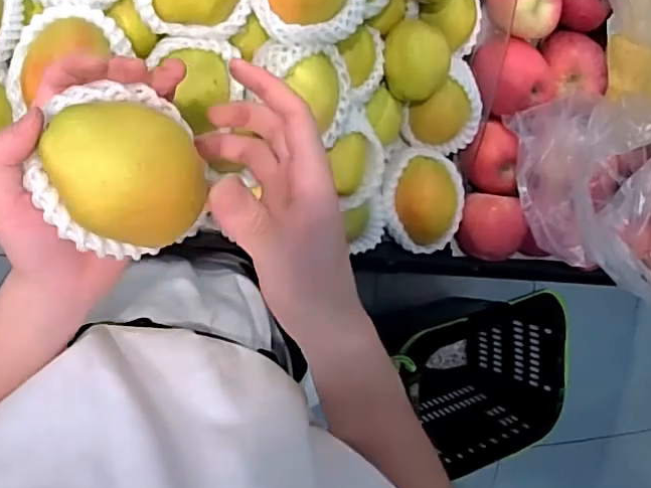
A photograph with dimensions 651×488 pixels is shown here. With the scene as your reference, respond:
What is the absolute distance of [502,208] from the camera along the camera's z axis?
2.030 ft

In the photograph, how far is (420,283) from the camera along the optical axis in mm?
1644

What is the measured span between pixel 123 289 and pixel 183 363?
137 mm

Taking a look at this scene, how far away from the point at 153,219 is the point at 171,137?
4.1cm

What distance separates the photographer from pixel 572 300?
1427 millimetres

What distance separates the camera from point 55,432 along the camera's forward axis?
0.300 metres

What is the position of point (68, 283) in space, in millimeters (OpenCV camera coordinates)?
(-143, 22, 322)

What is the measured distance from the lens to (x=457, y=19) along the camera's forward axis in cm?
55.9

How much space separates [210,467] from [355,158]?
293 mm

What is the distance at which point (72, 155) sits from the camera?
0.880ft

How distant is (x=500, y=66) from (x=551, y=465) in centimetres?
124.3

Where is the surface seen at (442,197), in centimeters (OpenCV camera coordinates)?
(11.8, -4.4, 60.3)

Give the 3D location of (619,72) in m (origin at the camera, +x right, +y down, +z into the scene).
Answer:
(0.361, -0.187, 0.640)

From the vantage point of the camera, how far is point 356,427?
399mm

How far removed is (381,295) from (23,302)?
4.326 feet

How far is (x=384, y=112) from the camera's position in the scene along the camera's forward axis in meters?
0.551

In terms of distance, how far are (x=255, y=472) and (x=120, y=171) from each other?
0.180 meters

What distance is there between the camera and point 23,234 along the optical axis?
29.4cm
